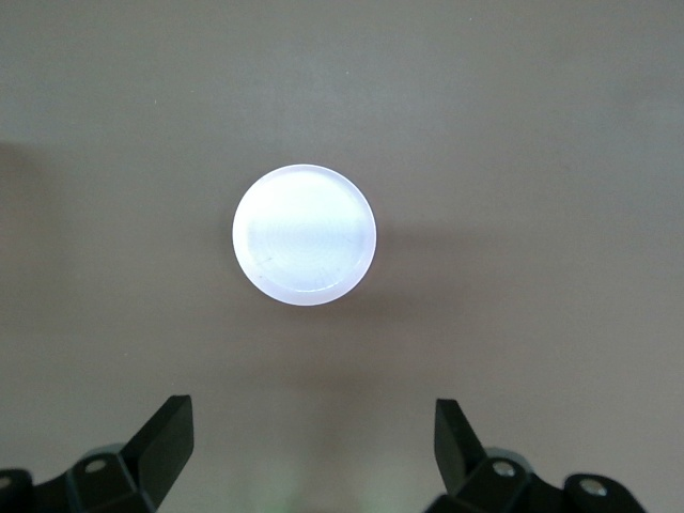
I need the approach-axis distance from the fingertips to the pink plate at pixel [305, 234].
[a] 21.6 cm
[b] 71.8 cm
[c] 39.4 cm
[c] 39.4 cm
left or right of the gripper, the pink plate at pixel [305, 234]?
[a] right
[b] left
[b] left
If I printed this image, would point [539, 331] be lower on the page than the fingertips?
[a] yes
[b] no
[b] no
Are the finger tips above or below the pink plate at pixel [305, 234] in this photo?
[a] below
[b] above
[a] below
